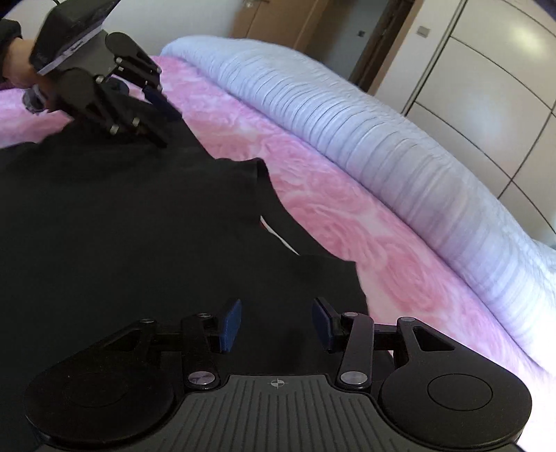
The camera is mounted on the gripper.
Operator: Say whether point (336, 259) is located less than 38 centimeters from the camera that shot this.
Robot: yes
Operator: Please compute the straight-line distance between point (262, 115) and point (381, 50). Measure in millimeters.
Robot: 2081 millimeters
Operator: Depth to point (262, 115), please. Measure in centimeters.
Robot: 49.7 centimeters
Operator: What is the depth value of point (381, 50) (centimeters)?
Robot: 168.7 centimeters
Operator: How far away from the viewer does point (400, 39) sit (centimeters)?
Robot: 107.8 centimeters
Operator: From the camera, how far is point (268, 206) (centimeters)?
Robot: 27.3 centimeters
